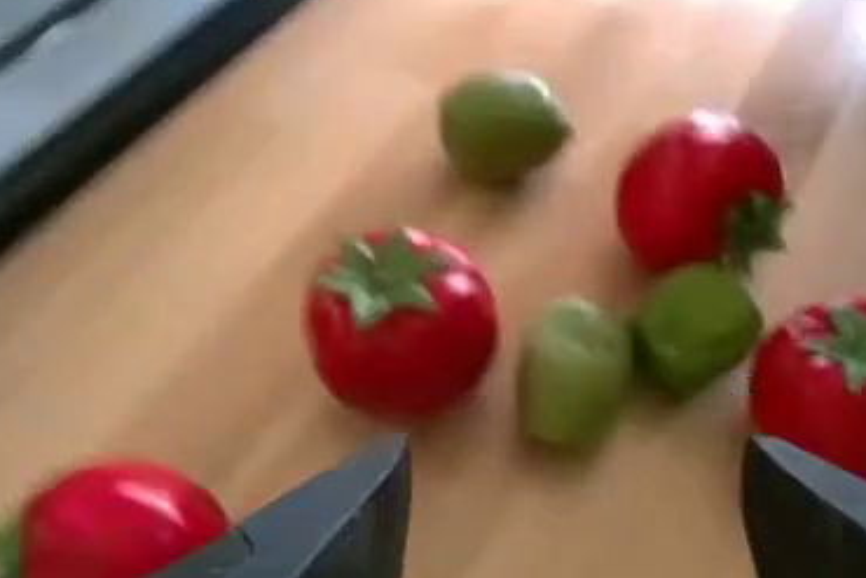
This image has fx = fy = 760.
### In the wrist camera image, does the round green fruit at (x=502, y=120) need to be moved right or left to be at the tomato at (x=850, y=368)?
right

### quick one: in the image, would the round green fruit at (x=502, y=120) go down or up to get to the tomato at (x=850, y=368)?
down

